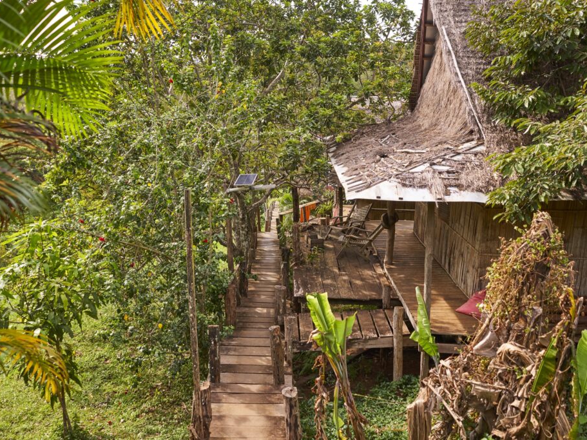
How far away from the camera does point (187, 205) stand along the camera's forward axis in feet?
18.9

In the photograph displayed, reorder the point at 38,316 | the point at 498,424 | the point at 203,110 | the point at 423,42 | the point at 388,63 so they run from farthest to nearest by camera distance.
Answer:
the point at 388,63 → the point at 423,42 → the point at 203,110 → the point at 38,316 → the point at 498,424

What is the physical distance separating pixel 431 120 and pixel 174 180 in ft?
17.5

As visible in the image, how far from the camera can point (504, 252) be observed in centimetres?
419

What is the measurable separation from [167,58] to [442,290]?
660 centimetres

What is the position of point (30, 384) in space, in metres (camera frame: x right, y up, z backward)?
(-4.86, -3.04, -9.18)

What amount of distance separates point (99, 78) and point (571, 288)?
369 cm

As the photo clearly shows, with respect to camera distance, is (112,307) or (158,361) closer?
(158,361)

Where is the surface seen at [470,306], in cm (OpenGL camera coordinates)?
(257, -125, -738)

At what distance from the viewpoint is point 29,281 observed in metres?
6.23

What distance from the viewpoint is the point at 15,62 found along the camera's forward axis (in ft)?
6.07

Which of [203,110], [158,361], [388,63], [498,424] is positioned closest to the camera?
[498,424]

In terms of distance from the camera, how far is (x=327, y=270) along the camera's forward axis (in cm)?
1083

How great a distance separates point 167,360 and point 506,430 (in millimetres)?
6226

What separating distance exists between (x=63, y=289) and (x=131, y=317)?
1.91 m

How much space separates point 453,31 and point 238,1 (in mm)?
4853

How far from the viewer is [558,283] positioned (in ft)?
13.1

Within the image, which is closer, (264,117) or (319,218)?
(264,117)

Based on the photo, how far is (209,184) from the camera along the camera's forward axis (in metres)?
7.44

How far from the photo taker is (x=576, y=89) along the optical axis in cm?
743

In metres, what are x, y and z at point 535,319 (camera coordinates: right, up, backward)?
(1.90, -0.78, -4.01)

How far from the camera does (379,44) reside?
13.1 m

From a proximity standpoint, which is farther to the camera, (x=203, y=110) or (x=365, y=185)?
(x=203, y=110)
